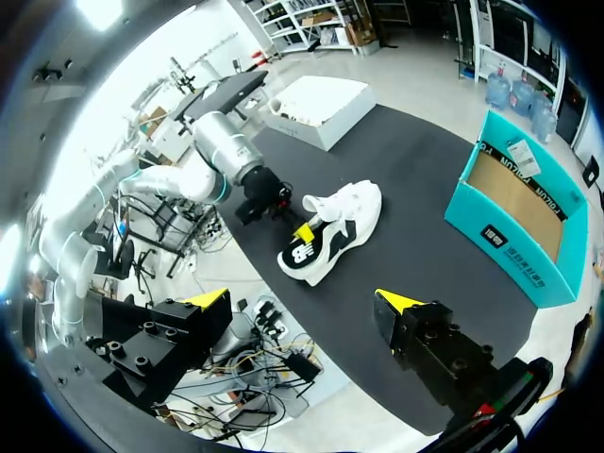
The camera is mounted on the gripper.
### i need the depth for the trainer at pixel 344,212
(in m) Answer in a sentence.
That's 0.404 metres.

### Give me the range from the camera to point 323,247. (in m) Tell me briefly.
Around 0.391 metres.

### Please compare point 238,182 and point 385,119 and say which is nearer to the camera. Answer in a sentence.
Point 238,182 is closer to the camera.

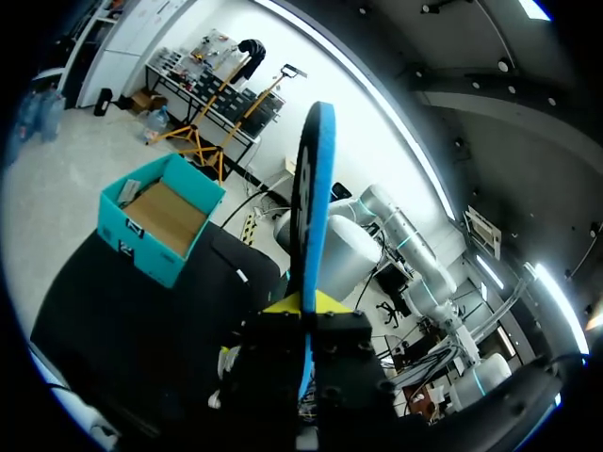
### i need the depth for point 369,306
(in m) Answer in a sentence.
That's 3.499 metres.

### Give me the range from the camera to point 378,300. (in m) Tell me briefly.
Around 4.019 metres.

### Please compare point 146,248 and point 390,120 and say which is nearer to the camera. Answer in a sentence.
Point 146,248 is closer to the camera.

